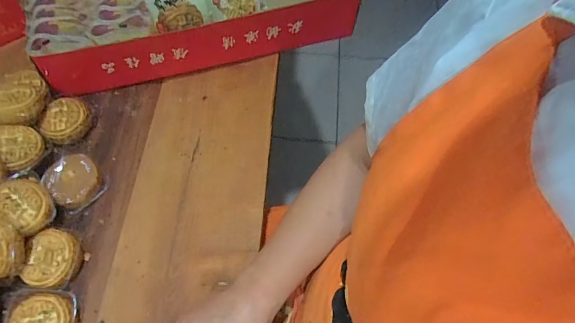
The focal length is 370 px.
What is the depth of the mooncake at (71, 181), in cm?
48.2
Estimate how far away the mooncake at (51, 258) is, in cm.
43.9
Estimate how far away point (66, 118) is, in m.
0.505
